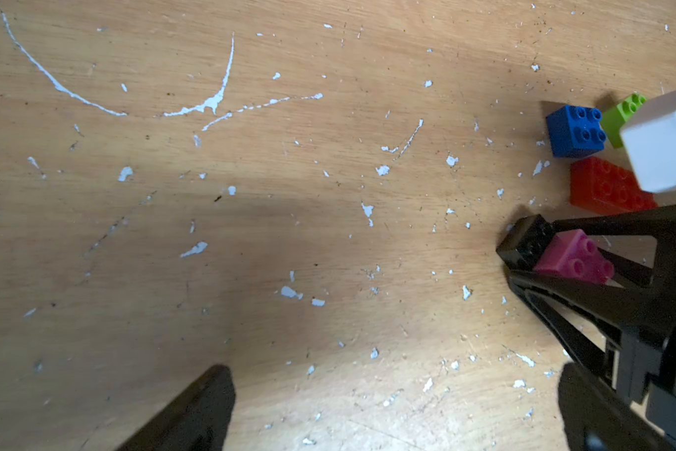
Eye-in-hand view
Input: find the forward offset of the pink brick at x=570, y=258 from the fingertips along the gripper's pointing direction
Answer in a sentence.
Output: The forward distance from the fingertips along the gripper's axis to the pink brick at x=570, y=258 is 96 millimetres.
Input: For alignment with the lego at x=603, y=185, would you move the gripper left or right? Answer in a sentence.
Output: To bring the tool in line with the lego at x=603, y=185, nudge it right.
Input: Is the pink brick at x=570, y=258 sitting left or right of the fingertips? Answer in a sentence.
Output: Measured against the claw, the pink brick at x=570, y=258 lies right.
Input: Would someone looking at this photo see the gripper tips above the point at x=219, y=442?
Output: Yes.
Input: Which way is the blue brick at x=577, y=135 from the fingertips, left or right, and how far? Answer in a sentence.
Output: The sideways correction needed to align the end effector with the blue brick at x=577, y=135 is 138 millimetres right.
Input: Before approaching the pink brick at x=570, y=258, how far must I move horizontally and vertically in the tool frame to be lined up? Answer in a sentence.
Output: The sideways and vertical offset from the gripper's axis to the pink brick at x=570, y=258 is 108 millimetres right and 34 millimetres down.
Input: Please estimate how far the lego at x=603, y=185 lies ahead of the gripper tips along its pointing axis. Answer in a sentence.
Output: Looking down the gripper's axis, the fingertips are behind the lego at x=603, y=185 by 154 millimetres.
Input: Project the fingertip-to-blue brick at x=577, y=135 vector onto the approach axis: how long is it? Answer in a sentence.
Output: Along the gripper's pointing direction, the blue brick at x=577, y=135 lies ahead of the fingertips by 171 millimetres.
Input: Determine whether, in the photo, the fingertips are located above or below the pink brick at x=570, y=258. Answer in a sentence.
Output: The fingertips appear below the pink brick at x=570, y=258 in the photo.
